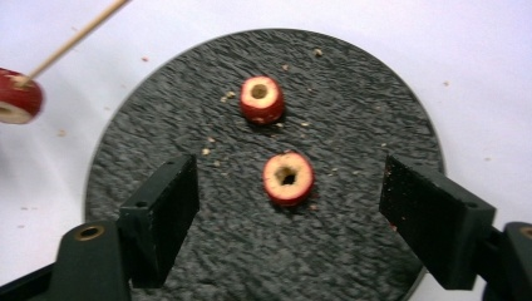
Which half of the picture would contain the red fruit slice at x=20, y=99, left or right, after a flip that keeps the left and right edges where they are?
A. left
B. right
A. left

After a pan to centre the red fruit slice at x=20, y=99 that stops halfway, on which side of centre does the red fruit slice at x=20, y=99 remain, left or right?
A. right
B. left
B. left

